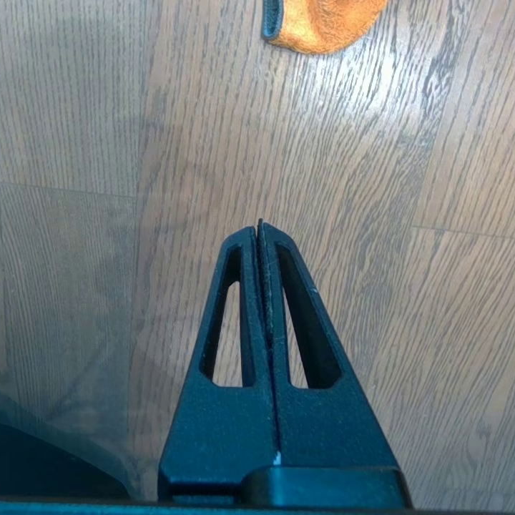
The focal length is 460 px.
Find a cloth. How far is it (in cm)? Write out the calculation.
Location: (308, 26)
Edge pixels: (262, 26), (370, 26)
Size in pixels = 370 - 262 = 108 px
Actual size ≈ 8.3 cm
Depth = focal length · actual size / size in pixels = 460 · 8.3 / 108 = 35.4 cm
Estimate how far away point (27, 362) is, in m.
0.491
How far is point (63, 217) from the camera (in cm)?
43.0
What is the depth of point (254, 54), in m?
0.376
